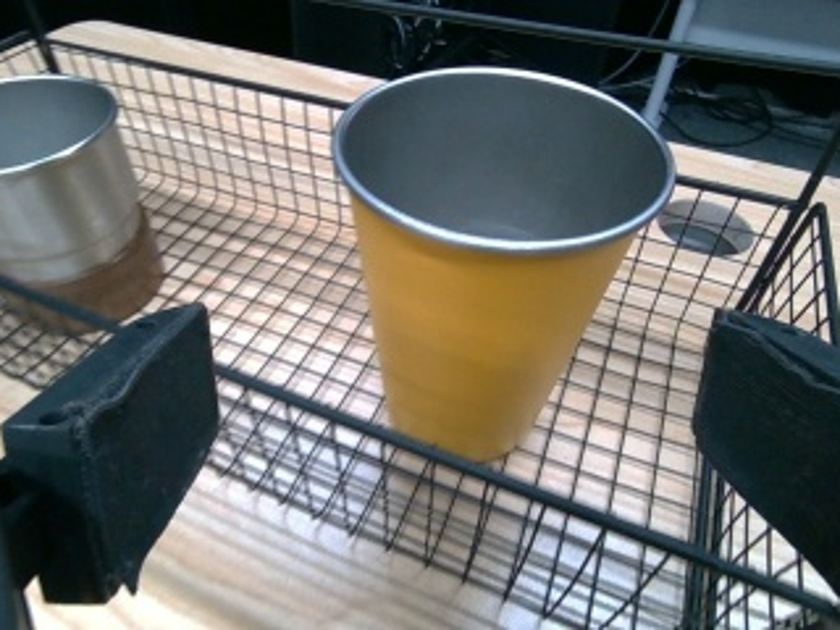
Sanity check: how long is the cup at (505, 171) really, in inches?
Approximately 4.0 in.

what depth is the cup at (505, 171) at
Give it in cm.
19.5 cm.

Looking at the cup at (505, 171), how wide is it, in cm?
Maybe 7.3 cm.

